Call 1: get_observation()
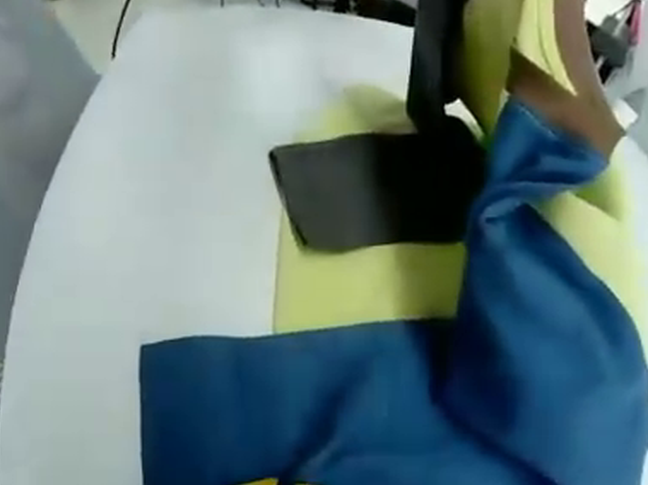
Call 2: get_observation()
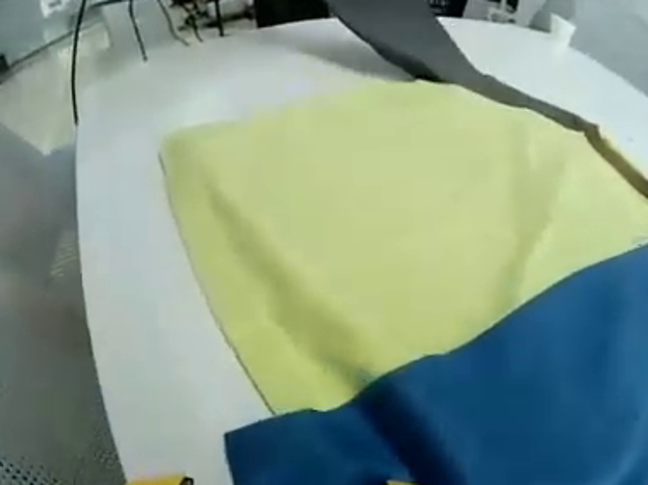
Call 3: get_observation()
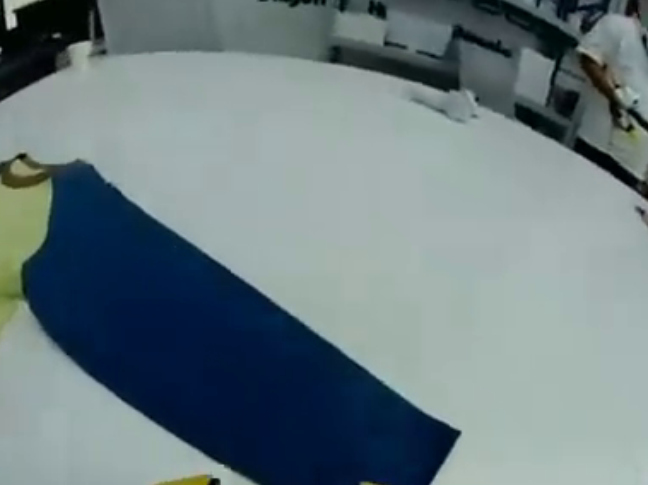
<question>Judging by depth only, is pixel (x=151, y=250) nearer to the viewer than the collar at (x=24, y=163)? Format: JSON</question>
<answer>{"answer": true}</answer>
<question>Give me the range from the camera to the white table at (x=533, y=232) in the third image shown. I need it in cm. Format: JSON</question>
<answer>{"answer_cm": 40.2}</answer>
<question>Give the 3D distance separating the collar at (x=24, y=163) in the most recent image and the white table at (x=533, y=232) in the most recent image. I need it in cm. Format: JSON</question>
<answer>{"answer_cm": 64.8}</answer>
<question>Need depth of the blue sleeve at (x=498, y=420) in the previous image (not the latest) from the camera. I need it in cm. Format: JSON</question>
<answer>{"answer_cm": 11.5}</answer>
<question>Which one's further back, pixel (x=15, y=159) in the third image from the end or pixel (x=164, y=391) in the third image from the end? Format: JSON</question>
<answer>{"answer": "pixel (x=15, y=159) in the third image from the end"}</answer>
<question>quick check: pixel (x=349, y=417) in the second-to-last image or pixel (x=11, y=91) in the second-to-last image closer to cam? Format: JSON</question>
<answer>{"answer": "pixel (x=349, y=417) in the second-to-last image"}</answer>
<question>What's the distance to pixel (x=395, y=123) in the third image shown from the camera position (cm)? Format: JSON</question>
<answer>{"answer_cm": 57.9}</answer>
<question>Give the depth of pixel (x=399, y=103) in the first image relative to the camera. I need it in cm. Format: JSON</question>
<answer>{"answer_cm": 31.4}</answer>
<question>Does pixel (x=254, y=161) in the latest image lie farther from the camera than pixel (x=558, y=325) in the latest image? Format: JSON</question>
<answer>{"answer": true}</answer>
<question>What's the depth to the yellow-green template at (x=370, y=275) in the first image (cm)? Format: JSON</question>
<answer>{"answer_cm": 17.1}</answer>
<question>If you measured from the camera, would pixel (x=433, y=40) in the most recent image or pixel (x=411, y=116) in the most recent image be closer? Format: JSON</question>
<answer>{"answer": "pixel (x=411, y=116) in the most recent image"}</answer>
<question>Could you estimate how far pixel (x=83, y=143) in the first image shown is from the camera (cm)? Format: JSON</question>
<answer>{"answer_cm": 20.4}</answer>
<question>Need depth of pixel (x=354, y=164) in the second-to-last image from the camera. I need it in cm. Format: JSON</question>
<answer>{"answer_cm": 23.8}</answer>
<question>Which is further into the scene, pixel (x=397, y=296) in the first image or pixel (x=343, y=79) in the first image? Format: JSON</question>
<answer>{"answer": "pixel (x=343, y=79) in the first image"}</answer>
